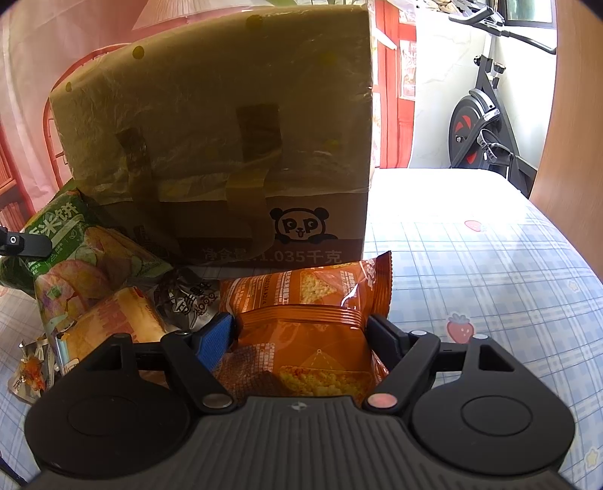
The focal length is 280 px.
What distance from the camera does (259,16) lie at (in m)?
0.125

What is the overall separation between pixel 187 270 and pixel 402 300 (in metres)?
0.203

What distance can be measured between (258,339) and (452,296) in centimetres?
17.9

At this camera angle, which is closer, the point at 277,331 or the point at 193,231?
the point at 277,331

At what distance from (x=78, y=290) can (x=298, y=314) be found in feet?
0.576

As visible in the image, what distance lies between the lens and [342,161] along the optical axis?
18.7 cm

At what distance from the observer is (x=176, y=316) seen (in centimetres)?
22.5

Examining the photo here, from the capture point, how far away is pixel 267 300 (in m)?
0.130

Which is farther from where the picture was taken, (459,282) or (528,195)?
(528,195)

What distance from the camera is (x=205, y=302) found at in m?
0.230

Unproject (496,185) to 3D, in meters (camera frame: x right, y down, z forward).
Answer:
(0.328, -0.108, 0.374)

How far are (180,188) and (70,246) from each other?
0.108 metres

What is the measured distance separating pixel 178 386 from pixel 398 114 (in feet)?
2.234

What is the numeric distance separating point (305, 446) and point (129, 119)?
0.770 feet

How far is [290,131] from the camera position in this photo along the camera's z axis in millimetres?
176

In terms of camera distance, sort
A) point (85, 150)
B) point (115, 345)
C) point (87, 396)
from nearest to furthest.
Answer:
point (87, 396), point (115, 345), point (85, 150)

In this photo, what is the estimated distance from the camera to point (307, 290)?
130 mm

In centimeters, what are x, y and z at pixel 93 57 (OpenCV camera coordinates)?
(-42.5, -39.8, 35.7)

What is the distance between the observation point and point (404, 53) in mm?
488

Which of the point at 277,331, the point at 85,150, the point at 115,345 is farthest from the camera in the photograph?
the point at 85,150

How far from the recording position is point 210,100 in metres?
0.164

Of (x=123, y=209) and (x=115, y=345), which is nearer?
(x=115, y=345)

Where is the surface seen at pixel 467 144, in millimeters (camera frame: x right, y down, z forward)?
(775, -486, 1058)
